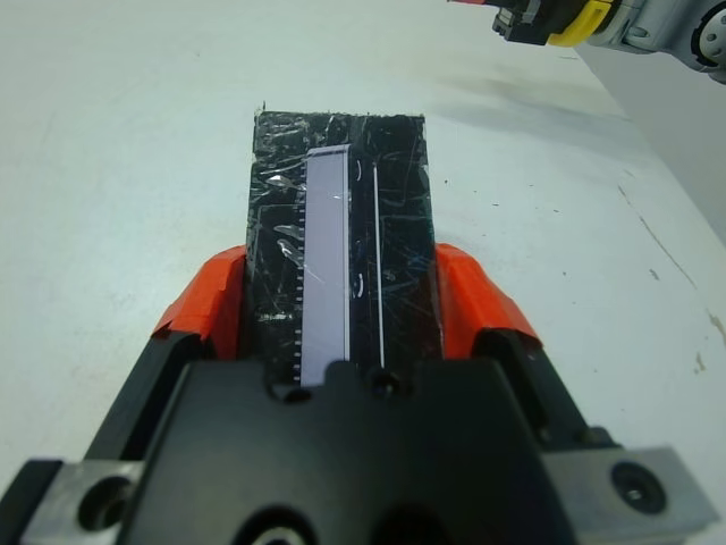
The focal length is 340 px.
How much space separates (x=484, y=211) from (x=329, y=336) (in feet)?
0.46

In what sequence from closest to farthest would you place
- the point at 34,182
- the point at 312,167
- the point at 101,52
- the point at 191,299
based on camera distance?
the point at 191,299 → the point at 312,167 → the point at 34,182 → the point at 101,52

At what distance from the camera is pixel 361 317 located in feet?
0.33

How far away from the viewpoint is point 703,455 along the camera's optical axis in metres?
0.11

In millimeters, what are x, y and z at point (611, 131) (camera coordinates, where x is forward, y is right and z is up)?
(264, 212, 121)

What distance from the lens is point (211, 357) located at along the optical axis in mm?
86

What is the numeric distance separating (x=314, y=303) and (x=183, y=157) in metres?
0.15

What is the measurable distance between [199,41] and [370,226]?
28.2cm

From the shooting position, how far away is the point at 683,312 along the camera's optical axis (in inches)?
6.24

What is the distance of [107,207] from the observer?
0.561 ft

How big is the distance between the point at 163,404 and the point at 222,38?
0.33 m

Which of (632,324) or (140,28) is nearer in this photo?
(632,324)

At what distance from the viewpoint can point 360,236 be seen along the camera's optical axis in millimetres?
111

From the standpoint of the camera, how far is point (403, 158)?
0.405 ft

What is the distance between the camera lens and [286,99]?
0.810 feet

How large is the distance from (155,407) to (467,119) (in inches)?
10.59

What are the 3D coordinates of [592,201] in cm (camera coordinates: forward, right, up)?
(20.7, 15.3, 5.1)

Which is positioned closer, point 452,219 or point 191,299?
point 191,299

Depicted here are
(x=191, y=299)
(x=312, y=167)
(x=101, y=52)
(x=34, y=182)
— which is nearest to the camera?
(x=191, y=299)

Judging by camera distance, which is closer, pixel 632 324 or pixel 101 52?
pixel 632 324

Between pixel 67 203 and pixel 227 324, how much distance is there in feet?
0.46

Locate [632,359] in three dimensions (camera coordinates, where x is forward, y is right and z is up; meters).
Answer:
(0.139, 0.120, -0.030)

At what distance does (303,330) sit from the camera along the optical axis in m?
0.10
